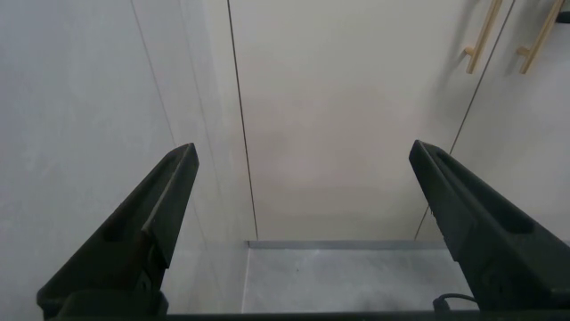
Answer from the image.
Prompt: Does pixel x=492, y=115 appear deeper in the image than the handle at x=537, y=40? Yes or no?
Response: yes

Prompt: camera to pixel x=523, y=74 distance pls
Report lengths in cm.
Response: roughly 45.3 centimeters

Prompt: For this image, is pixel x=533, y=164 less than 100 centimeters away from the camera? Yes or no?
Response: yes

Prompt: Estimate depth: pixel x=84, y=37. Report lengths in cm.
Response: roughly 15.8 centimeters

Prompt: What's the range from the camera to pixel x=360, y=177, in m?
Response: roughly 0.580 meters

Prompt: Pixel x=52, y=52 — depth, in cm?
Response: roughly 14.3 centimeters

